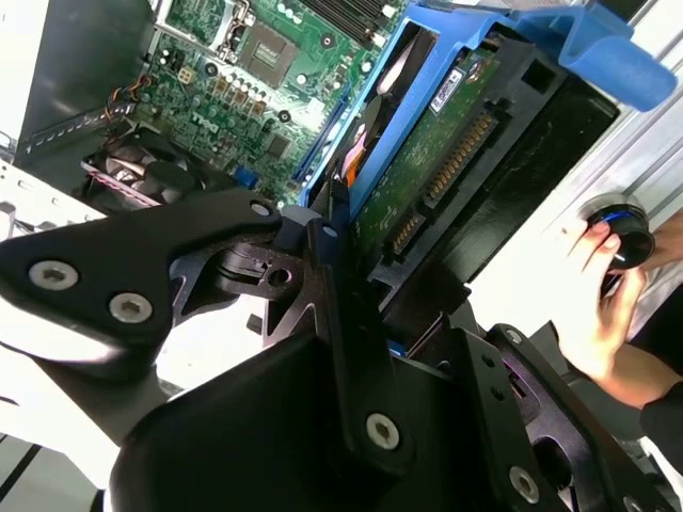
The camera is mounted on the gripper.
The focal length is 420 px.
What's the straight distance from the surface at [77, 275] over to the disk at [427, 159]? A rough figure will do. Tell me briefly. 8 centimetres or so.
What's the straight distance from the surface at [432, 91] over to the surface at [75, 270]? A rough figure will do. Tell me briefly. 10 centimetres or so.
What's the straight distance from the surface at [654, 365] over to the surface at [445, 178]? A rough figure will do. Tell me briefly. 68 centimetres or so.
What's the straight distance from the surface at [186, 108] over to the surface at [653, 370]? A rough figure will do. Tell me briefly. 69 centimetres or so.
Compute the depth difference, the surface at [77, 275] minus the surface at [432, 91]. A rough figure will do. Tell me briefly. Just about -6 centimetres.
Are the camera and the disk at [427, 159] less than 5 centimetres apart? Nope.
